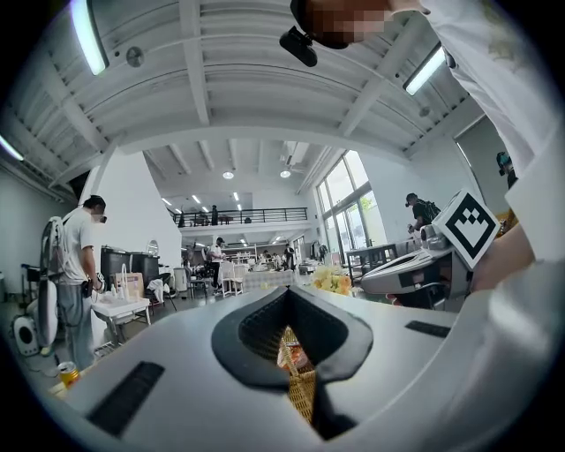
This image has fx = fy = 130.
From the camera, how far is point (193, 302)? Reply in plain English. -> The range from the camera to point (193, 302) is 231.5 cm.
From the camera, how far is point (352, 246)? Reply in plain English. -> The range from the camera to point (352, 246) is 465.1 cm.
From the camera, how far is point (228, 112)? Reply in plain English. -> The range from the camera to point (228, 112) is 132.0 cm.
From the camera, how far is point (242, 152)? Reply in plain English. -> The range from the camera to point (242, 152) is 549.3 cm.
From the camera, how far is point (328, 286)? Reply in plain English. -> The range from the camera to point (328, 286) is 44.0 cm.
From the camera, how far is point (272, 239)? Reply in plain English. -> The range from the camera to point (272, 239) is 678.3 cm.
